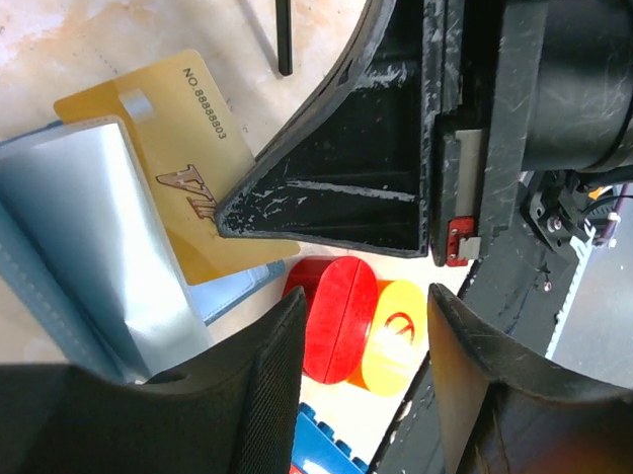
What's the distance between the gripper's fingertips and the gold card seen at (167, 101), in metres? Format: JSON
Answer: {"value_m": 0.093}
